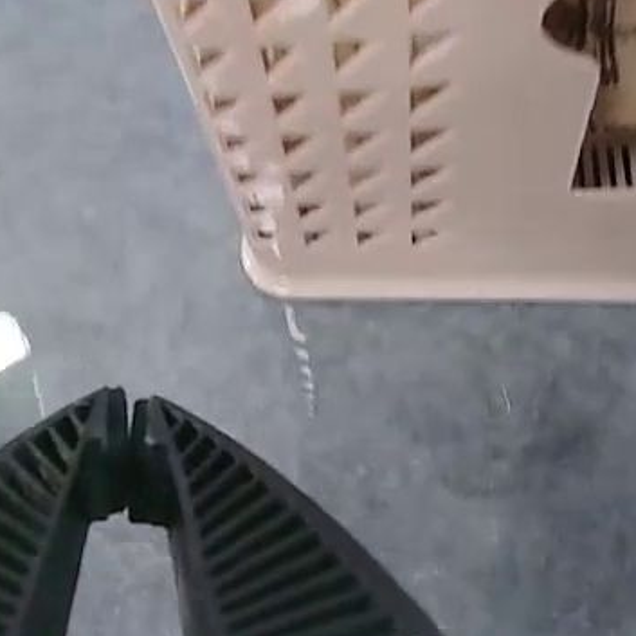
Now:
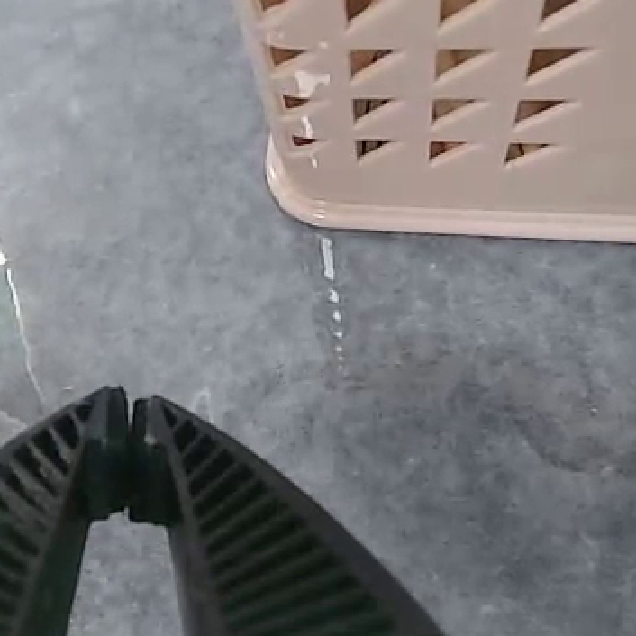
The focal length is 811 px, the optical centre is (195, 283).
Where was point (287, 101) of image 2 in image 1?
[252, 201]
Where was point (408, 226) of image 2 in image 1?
[350, 293]
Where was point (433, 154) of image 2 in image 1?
[360, 240]
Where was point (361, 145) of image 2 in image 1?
[307, 235]
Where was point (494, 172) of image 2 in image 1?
[407, 248]
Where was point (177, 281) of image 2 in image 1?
[174, 343]
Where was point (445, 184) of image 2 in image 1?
[373, 262]
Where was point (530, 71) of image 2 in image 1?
[417, 176]
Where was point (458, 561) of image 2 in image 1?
[398, 544]
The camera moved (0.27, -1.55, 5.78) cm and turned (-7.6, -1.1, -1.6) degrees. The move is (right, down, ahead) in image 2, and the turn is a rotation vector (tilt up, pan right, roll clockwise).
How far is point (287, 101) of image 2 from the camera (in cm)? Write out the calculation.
Same point in image 1: (252, 201)
Lens distortion: small
With the camera's turn undone = (252, 201) rotated by (7.6, 1.1, 1.6) degrees = (273, 92)
Shift in x = 273 − 287 = -14 px
Pixels from centre = 273 − 195 = 78 px
Depth = (focal length × move right − pixels from centre × move ahead) ÷ shift = (811 × 0.27 − 78 × 5.78) ÷ (-14) = (218.97 − 450.84) ÷ (-14) = -231.87 ÷ (-14) = 16.6 cm
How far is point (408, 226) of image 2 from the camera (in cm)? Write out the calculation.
Same point in image 1: (350, 293)
Lens distortion: small
With the camera's turn undone = (350, 293) rotated by (7.6, 1.1, 1.6) degrees = (369, 189)
Shift in x = 369 − 408 = -39 px
Pixels from centre = 369 − 195 = 174 px
Depth = (focal length × move right − pixels from centre × move ahead) ÷ shift = (811 × 0.27 − 174 × 5.78) ÷ (-39) = (218.97 − 1005.72) ÷ (-39) = -786.75 ÷ (-39) = 20.2 cm
